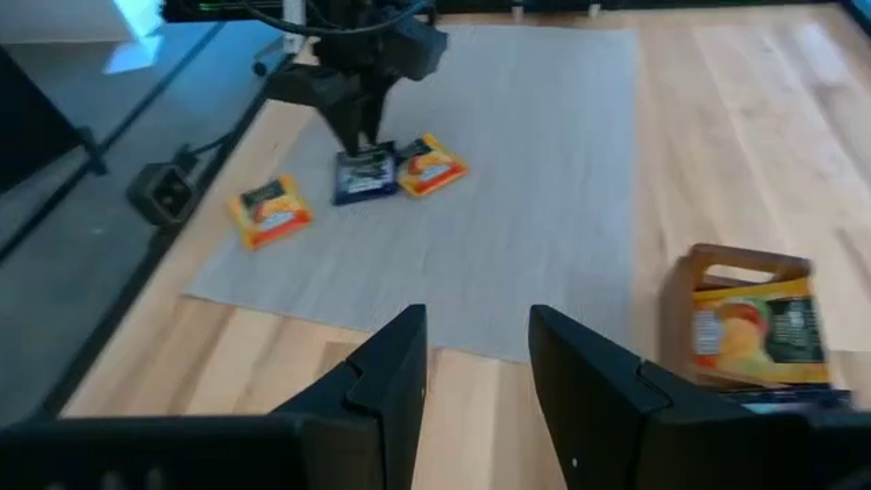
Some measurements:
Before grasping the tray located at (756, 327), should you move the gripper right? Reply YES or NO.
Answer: YES
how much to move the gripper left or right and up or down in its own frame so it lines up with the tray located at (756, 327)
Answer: right: 18.0 centimeters, down: 8.6 centimeters
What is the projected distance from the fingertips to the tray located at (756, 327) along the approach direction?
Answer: approximately 14.0 centimeters
